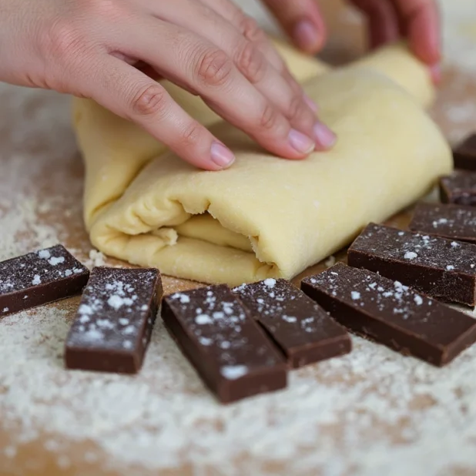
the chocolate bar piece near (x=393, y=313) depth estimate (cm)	56
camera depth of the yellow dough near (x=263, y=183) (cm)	60
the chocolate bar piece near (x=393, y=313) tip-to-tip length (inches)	3
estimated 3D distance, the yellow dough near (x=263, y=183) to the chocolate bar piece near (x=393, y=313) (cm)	8
